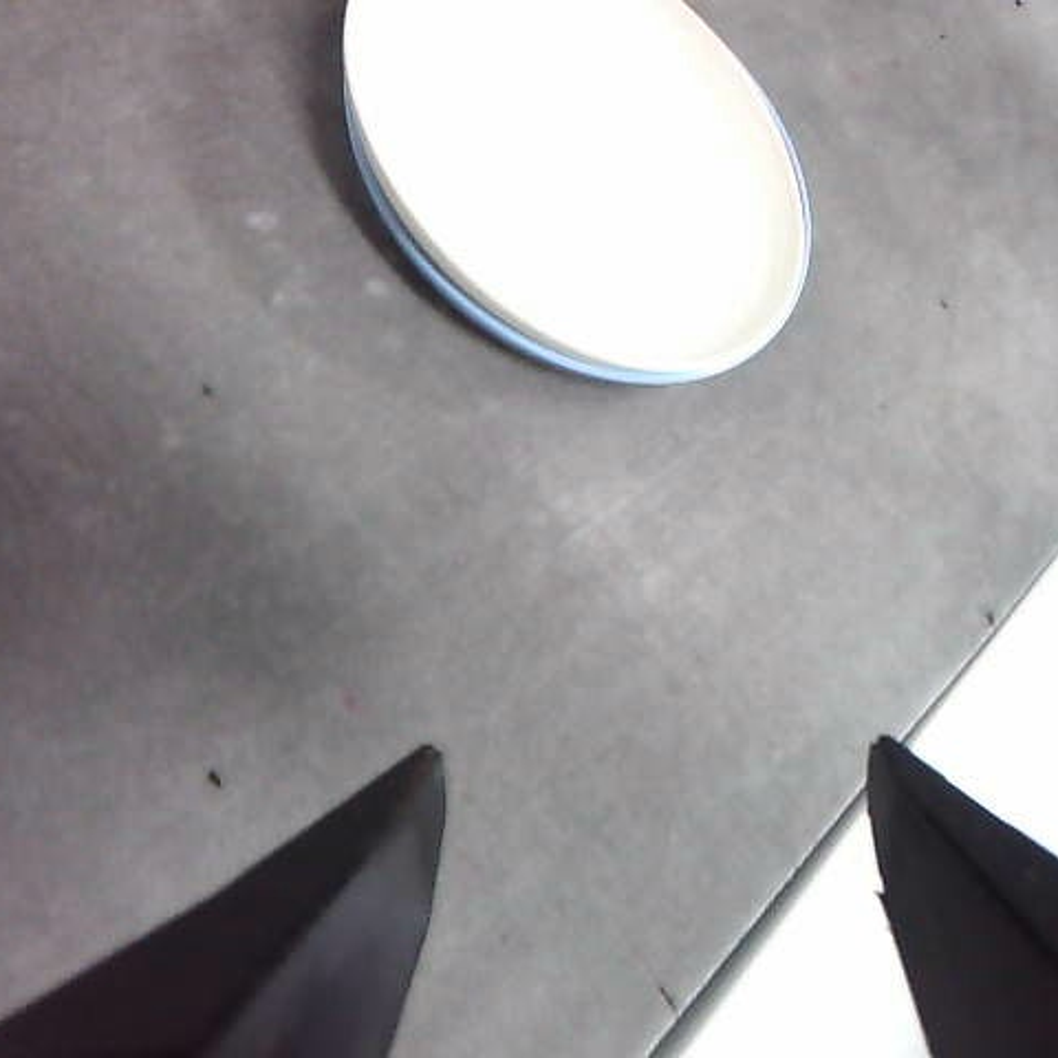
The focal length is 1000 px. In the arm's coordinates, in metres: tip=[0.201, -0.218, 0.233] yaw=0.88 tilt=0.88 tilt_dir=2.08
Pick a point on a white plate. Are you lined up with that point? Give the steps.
White plate: pixel (583, 166)
Going straight down, the gripper lands at: (376, 913)
Error right in the image ≈ 0.047 m
Error up in the image ≈ 0.297 m
Image right, in the arm's axes = (cos(yaw), sin(yaw)) = (cos(0.88), sin(0.88)) = (0.637, 0.771)
Image up, in the arm's axes = (-sin(yaw), cos(yaw)) = (-0.771, 0.637)
Move = error right × image right + error up × image up = 0.047 × (0.637, 0.771) + 0.297 × (-0.771, 0.637) = (-0.199, 0.225) m
New position = tip + move = (0.201, -0.218) + (-0.199, 0.225) = (0.002, 0.007) m
Length of the move = √((-0.199)² + 0.225²) = 0.300 m
Lined up (within 0.02 m)? 0.300 ≥ 0.02, so no
